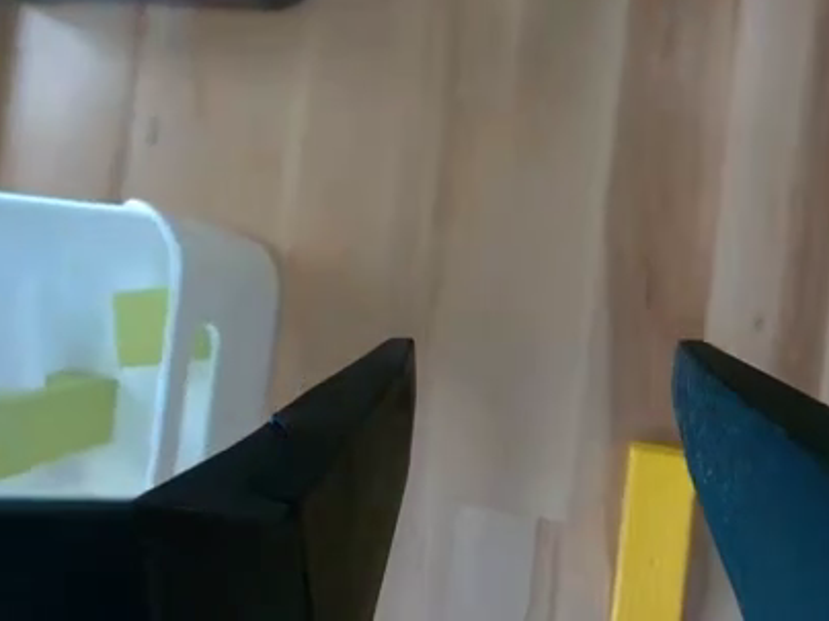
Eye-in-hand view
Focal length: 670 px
Is the end effector offset to the left relative to the light green cube at [136, 304]? Yes or no? no
Straight-line check: does the light green block at [5, 433] lie more than 54 centimeters from the fingertips? Yes or no? no
